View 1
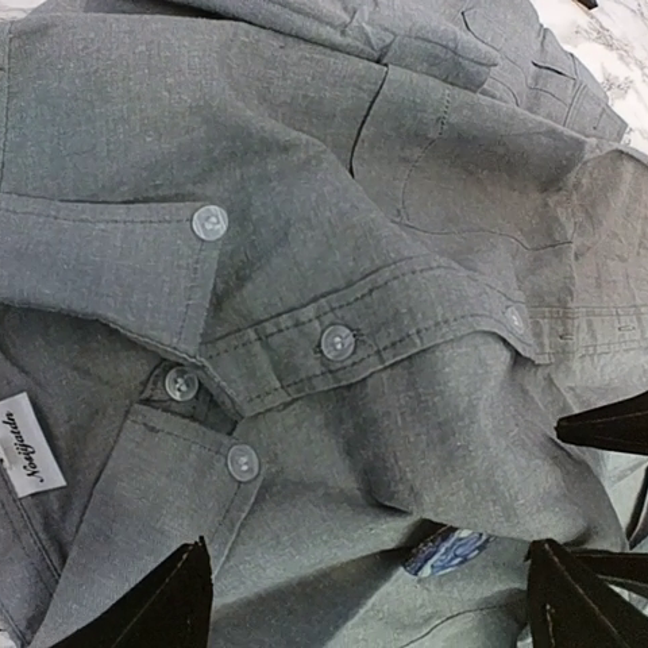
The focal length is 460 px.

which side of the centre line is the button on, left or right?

left

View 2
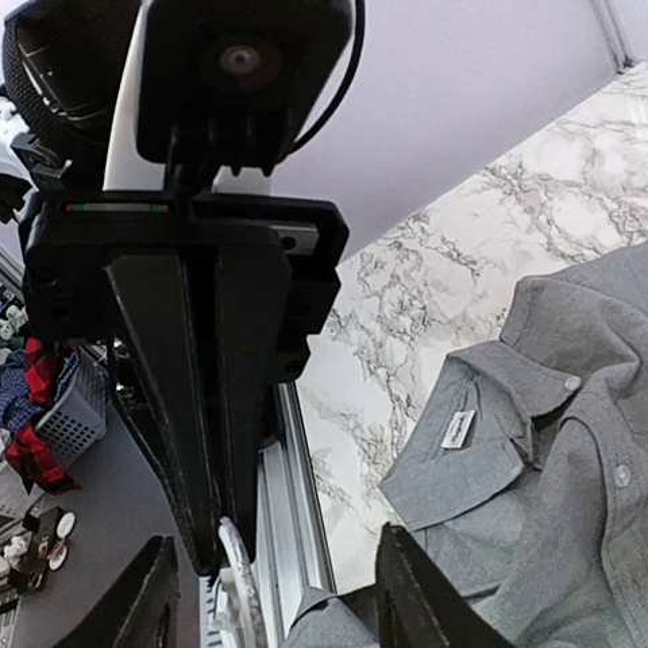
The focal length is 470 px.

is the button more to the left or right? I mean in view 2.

right

